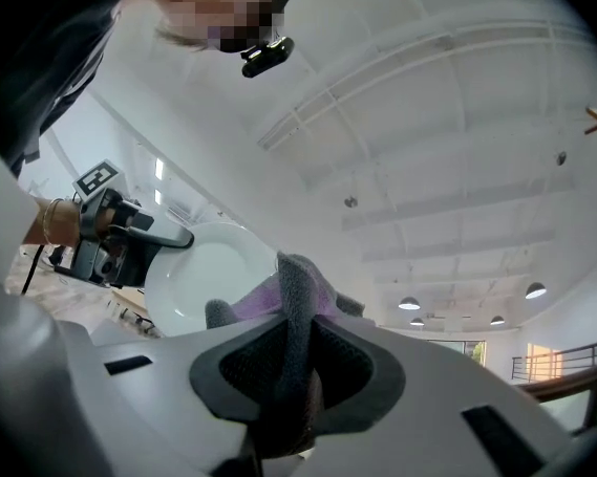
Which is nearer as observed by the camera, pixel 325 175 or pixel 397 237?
pixel 325 175

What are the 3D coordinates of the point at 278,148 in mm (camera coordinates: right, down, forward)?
(-358, -1603, 2596)

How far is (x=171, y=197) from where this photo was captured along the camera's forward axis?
16.669 ft

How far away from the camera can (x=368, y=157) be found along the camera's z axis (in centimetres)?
225.5

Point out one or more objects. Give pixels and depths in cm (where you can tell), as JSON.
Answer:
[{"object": "cloth", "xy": [293, 303], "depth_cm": 9.7}, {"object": "plate", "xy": [203, 282]}]

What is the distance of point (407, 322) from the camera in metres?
5.13

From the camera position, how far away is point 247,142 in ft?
7.43

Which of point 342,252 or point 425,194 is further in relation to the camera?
point 342,252

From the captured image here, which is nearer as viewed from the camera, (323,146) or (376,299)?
(323,146)

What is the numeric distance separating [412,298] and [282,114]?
4.33 m

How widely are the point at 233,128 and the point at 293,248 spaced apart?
2.26m

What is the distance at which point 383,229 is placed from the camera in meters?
3.48

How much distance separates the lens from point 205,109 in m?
1.77

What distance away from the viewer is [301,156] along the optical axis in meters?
2.65

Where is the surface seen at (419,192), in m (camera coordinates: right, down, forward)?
(2.203, -0.854, 2.425)

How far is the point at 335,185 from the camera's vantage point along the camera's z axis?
2.94 meters

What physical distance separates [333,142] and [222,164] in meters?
1.70

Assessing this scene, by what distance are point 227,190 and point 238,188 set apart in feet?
0.60
